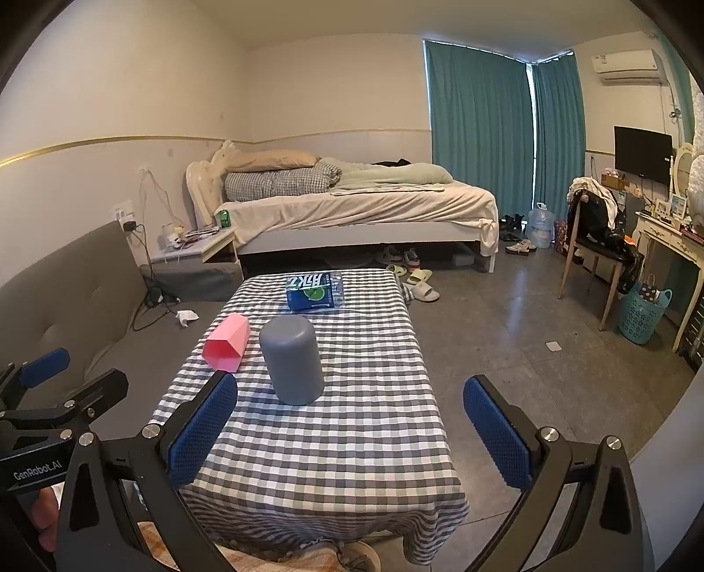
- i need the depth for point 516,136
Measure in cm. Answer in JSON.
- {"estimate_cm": 268.4}
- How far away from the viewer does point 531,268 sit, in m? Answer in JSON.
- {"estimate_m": 1.947}
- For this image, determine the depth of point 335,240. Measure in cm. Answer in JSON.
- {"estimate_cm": 178.7}
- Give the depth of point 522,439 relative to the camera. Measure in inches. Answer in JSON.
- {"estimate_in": 2.5}
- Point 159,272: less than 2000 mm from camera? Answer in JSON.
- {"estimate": true}
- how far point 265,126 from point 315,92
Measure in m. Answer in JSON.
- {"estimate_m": 0.731}
